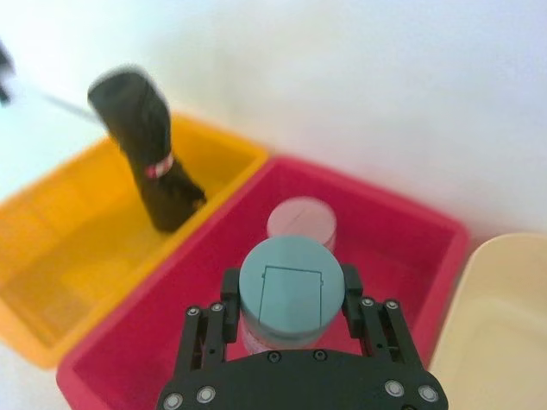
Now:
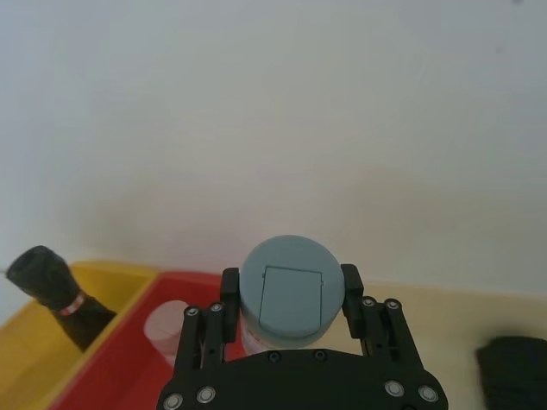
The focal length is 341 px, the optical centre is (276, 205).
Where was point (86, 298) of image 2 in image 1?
[175, 161]
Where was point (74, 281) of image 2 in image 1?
[169, 134]
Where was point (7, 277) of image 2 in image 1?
[89, 102]
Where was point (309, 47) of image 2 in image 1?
out of view
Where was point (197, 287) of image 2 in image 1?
[324, 189]
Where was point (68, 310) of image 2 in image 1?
[156, 170]
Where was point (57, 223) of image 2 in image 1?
[142, 52]
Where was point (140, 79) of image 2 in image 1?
out of view
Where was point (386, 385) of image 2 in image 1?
on the gripper
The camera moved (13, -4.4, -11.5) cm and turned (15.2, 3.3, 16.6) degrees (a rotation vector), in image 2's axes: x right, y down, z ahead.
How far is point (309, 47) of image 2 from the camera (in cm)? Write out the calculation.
Match in image 1: out of view, so can't triangulate
Depth by eye ≈ 22.7 cm
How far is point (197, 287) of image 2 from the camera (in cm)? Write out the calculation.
Match in image 1: (324, 189)
Lens distortion: small
Corrected for the turn = (324, 189) rotated by (-15.2, -3.3, -16.6) degrees = (312, 269)
Disparity in x = 312 - 197 = 115 px
Pixels from centre = 312 - 276 = 36 px
Depth = (focal length · move right - pixels from centre · move ahead) / disparity = (341 · 13 - 36 · (-11.5)) / 115 = (4433 - (-414)) / 115 = 4847 / 115 = 42.1 cm
